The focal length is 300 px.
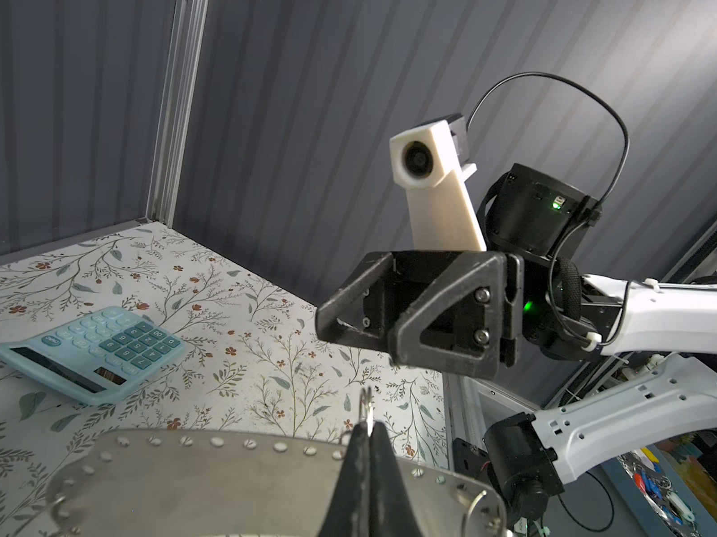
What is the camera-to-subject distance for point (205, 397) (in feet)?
1.32

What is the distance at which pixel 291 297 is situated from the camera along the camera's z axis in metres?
0.66

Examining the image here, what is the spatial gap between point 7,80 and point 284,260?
1.509ft

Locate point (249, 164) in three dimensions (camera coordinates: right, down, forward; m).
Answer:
(-0.230, -0.205, 0.648)

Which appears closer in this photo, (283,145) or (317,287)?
(283,145)

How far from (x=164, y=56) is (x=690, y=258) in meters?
1.03

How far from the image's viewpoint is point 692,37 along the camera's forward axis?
17.30 inches

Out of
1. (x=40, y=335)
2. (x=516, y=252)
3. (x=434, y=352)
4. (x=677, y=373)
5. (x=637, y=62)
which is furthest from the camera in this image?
(x=637, y=62)

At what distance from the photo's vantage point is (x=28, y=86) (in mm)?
413

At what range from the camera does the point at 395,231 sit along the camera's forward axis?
2.070 feet

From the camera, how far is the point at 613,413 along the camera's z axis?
34.7 cm

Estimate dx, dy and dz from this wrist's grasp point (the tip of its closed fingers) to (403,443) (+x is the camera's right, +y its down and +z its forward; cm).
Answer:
(6.8, 20.5, 37.6)

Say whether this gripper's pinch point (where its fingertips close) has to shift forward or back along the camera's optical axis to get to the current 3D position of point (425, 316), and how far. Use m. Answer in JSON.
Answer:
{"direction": "forward", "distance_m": 0.047}

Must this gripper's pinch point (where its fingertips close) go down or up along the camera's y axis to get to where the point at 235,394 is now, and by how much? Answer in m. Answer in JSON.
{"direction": "down", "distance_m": 0.113}

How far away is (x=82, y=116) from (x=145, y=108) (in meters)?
0.12

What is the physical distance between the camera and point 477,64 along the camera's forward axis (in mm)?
505

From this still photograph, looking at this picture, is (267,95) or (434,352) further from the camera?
(267,95)

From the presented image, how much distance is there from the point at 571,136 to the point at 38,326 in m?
0.83

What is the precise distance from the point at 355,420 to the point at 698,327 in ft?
1.36

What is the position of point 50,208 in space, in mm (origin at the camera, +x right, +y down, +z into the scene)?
(-498, -91, 506)

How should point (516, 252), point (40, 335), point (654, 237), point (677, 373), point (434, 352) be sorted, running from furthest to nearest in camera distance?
point (654, 237) > point (40, 335) > point (677, 373) > point (516, 252) > point (434, 352)

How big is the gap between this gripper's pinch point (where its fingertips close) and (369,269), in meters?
0.11

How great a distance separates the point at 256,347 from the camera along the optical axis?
0.51m

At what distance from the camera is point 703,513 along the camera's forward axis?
57.7cm

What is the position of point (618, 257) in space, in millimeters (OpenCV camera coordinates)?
(499, -19, 563)

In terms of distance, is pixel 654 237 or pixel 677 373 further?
pixel 654 237

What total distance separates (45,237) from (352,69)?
58.7 cm
